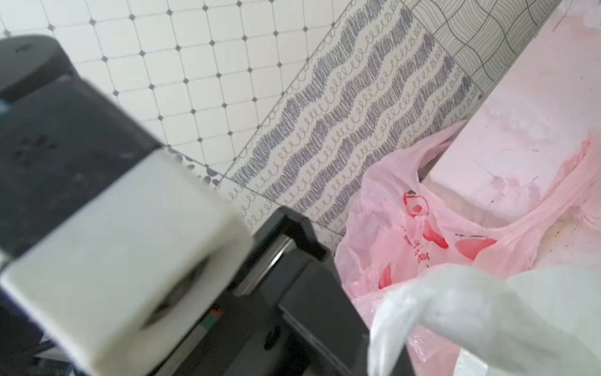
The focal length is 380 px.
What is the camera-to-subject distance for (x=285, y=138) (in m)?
0.590

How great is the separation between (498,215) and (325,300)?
0.417 meters

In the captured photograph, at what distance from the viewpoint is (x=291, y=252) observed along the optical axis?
0.147m

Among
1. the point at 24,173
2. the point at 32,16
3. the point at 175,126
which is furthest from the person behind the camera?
the point at 175,126

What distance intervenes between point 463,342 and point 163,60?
505 mm

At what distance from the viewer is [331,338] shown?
129mm

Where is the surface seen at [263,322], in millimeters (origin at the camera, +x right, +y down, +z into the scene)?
(-10, 40, 134)

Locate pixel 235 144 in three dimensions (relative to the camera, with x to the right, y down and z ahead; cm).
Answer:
(-8.9, -6.2, 58.1)

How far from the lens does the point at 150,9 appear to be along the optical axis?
473 millimetres

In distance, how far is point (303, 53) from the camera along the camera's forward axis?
20.83 inches

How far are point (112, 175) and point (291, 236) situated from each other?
3.55 inches

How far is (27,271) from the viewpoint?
6.5 centimetres

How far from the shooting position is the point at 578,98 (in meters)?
0.426

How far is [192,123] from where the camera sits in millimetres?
552

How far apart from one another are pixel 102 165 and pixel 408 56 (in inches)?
21.98

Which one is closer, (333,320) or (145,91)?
(333,320)

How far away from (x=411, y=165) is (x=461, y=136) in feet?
0.303

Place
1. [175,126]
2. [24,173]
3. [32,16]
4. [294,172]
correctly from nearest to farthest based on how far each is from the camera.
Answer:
[24,173] < [32,16] < [175,126] < [294,172]

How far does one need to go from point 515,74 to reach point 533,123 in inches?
3.88

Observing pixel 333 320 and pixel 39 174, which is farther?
pixel 333 320

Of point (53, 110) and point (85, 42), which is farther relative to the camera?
point (85, 42)

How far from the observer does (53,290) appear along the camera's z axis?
2.58 inches

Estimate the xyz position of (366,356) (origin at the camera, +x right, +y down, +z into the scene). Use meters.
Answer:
(0.015, 0.034, 0.088)
